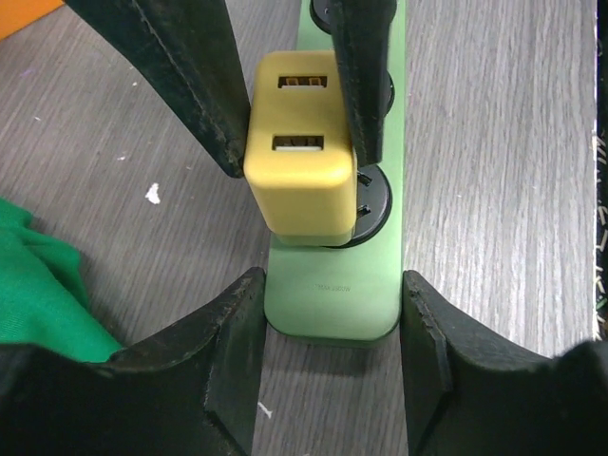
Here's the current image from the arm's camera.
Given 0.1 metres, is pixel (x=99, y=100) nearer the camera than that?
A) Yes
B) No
B
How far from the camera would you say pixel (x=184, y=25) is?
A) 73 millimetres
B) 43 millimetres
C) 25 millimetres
A
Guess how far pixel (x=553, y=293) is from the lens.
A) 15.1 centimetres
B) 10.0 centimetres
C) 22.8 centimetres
A
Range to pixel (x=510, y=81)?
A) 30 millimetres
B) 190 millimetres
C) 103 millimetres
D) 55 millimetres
B
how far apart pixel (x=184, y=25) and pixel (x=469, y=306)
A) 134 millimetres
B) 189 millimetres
A
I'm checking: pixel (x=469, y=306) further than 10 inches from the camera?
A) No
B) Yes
A
